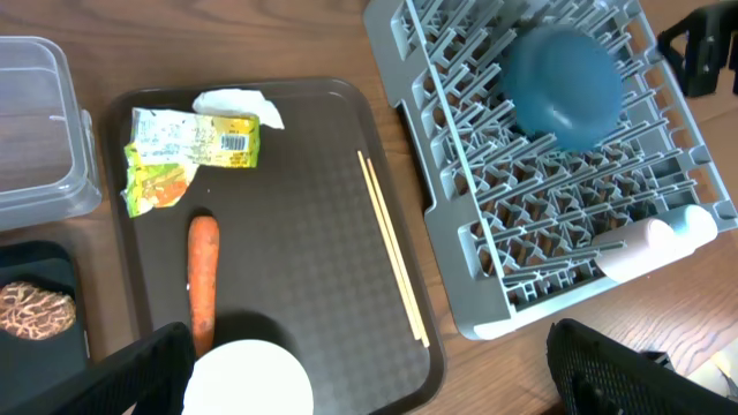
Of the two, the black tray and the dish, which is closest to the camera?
the black tray
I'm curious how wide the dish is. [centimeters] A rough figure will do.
18 cm
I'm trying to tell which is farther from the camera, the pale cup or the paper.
the pale cup
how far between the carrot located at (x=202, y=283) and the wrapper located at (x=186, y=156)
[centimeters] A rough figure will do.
13 cm
